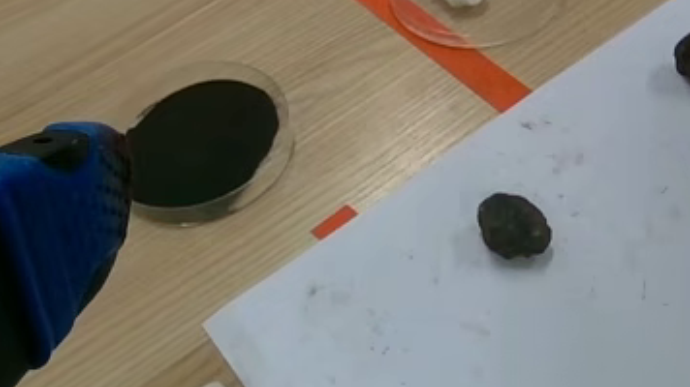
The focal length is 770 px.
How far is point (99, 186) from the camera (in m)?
0.11
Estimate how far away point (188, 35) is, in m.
0.42
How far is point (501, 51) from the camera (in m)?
0.38
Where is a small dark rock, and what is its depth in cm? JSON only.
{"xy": [514, 229], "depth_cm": 29.4}
